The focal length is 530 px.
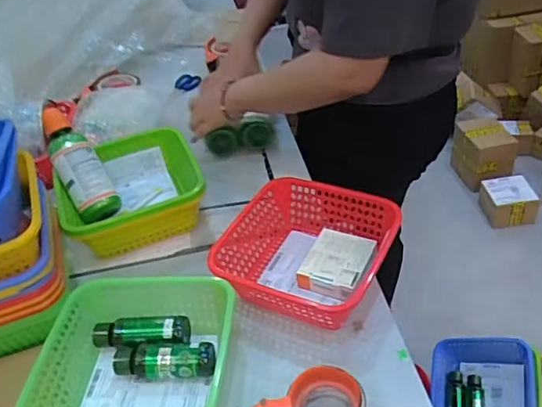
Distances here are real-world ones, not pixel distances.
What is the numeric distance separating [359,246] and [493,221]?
1.30m

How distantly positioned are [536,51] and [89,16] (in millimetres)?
2014

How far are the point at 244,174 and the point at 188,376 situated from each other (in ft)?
1.51

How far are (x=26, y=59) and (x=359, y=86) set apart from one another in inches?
31.98

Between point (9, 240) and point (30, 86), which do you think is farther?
point (30, 86)

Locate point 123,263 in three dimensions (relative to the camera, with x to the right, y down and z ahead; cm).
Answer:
(-23.4, 9.5, 85.1)

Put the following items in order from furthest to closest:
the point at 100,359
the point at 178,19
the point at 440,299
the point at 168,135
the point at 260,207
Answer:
the point at 440,299, the point at 178,19, the point at 168,135, the point at 260,207, the point at 100,359

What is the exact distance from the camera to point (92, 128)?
3.401 ft

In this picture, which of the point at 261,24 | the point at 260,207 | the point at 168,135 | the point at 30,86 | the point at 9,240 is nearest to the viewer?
the point at 9,240

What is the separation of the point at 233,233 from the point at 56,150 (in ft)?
1.08

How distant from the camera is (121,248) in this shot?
0.86 metres

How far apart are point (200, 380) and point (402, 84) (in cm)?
55.0

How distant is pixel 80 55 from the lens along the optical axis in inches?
49.19

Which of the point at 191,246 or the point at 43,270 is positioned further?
the point at 191,246

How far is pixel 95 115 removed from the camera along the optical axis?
1.05m

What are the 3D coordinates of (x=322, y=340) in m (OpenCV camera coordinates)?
(0.068, 0.183, 0.701)

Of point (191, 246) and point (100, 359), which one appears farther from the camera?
point (191, 246)

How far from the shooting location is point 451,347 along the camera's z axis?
4.216ft

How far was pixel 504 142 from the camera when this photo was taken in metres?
2.07

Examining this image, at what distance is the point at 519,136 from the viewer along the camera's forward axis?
213.4 cm

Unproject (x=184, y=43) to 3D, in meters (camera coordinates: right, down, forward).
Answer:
(-0.231, -0.429, 1.447)

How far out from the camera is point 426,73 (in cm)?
86.6

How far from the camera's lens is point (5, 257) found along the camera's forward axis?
638mm
